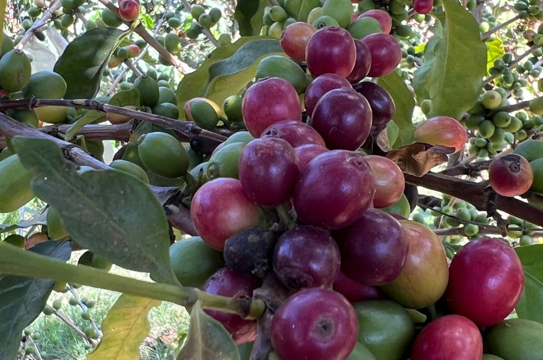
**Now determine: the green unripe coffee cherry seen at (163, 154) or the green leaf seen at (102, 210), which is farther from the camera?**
green unripe coffee cherry

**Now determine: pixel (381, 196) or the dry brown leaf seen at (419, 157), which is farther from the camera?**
dry brown leaf seen at (419, 157)

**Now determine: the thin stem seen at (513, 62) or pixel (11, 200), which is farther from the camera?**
thin stem seen at (513, 62)

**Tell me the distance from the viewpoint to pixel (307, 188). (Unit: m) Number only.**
0.15

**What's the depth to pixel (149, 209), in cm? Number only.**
16

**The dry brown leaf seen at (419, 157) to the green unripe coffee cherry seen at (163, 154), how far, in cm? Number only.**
7

